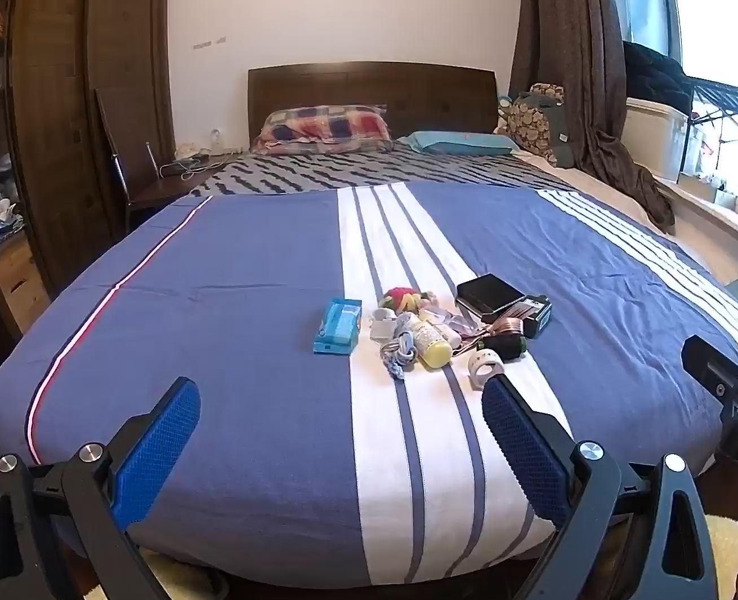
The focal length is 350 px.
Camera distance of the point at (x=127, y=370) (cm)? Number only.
32.7

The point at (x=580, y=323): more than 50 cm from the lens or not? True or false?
false

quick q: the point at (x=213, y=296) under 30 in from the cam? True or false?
true

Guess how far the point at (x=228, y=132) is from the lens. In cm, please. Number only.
179.2

